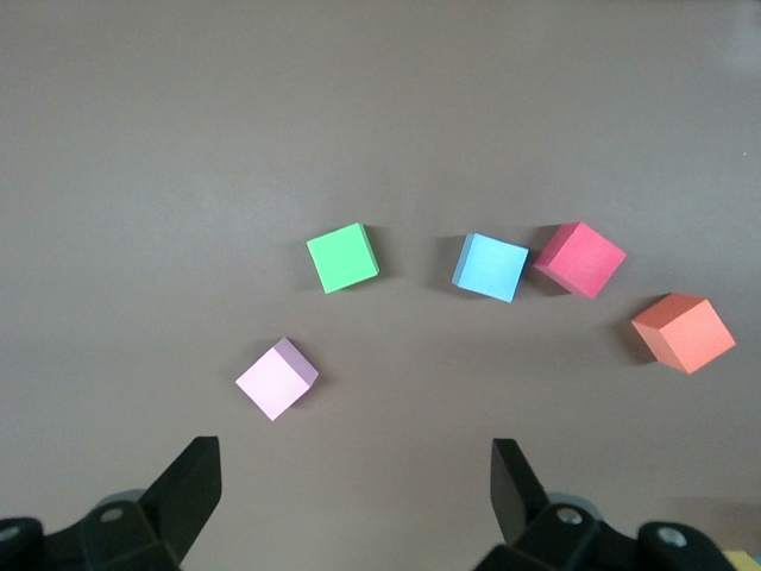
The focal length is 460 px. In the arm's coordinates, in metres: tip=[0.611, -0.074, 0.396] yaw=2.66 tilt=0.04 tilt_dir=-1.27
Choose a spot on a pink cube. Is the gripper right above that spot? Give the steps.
Pink cube: pixel (277, 377)
Where the gripper would land: (385, 321)
Offset right in the picture ≈ -0.120 m
Offset up in the picture ≈ -0.054 m
Picture right, in the arm's axes = (cos(yaw), sin(yaw)) = (cos(2.66), sin(2.66)) = (-0.886, 0.463)
Picture up, in the arm's axes = (-sin(yaw), cos(yaw)) = (-0.463, -0.886)
Move = offset right × picture right + offset up × picture up = -0.120 × (-0.886, 0.463) + (-0.054) × (-0.463, -0.886) = (0.131, -0.008) m
Target = tip + move = (0.611, -0.074) + (0.131, -0.008) = (0.742, -0.082) m
Distance to move = √(0.131² + (-0.008)²) = 0.131 m
Lined up (within 0.02 m)? 0.131 ≥ 0.02, so no
